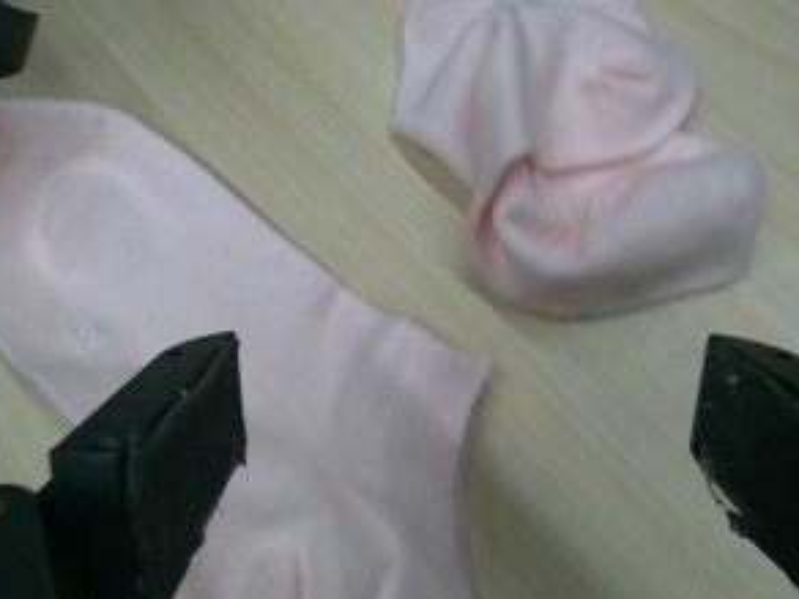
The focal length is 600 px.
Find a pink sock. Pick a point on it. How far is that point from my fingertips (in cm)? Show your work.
Where the fingertips would meet: at (462, 362), depth ≈ 11.2 cm
Pink sock: at (545, 94), depth ≈ 16.2 cm
Forward = object depth − fingertip depth = 16.2 − 11.2 = 5.0 cm
Right of the fingertips ≈ 2.7 cm
Down from the fingertips ≈ -7.0 cm
Straight-line distance = √(forward² + right² + down²) = √(5.0² + 2.7² + (-7.0)²) = 9.0 cm
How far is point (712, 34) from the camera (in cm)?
17.8
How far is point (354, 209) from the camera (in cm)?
17.3
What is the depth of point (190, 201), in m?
0.18
